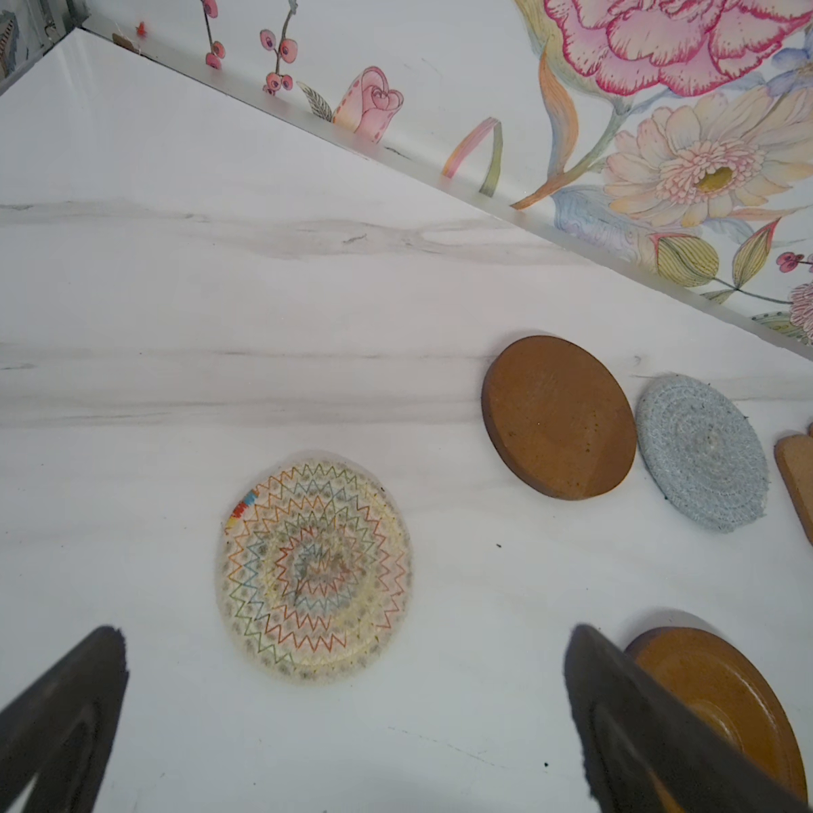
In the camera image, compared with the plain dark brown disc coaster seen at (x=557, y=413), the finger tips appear lower.
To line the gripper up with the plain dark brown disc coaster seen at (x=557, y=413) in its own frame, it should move 13.9 cm to the right and 5.7 cm down.
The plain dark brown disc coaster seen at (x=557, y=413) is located 25.1 cm from the end effector's fingertips.
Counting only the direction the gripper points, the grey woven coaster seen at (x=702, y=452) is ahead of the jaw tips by 20.7 cm.
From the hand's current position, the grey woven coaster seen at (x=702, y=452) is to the right.
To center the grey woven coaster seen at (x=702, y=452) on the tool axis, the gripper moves 25.0 cm to the right and 9.0 cm down.
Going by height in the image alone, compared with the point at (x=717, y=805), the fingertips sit higher.
